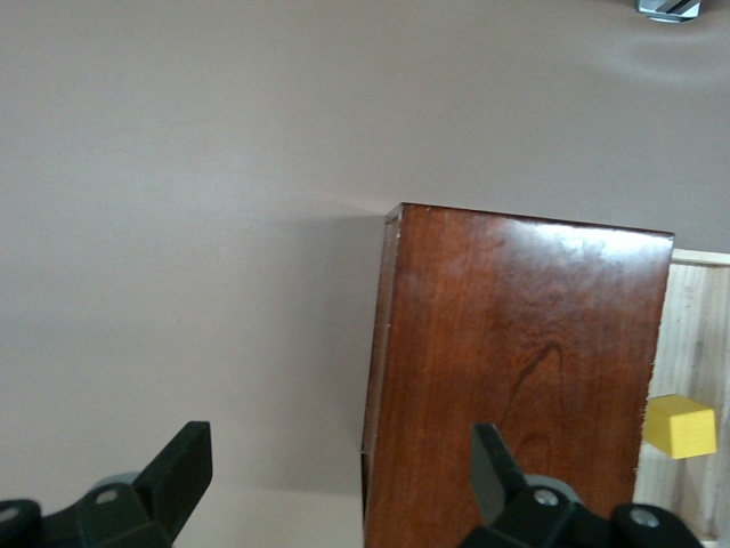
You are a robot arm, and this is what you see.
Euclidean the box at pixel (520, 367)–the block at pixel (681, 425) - 21.0 cm.
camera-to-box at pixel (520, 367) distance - 41.3 cm.
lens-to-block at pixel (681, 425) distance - 46.5 cm.
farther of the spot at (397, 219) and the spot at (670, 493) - The spot at (670, 493).
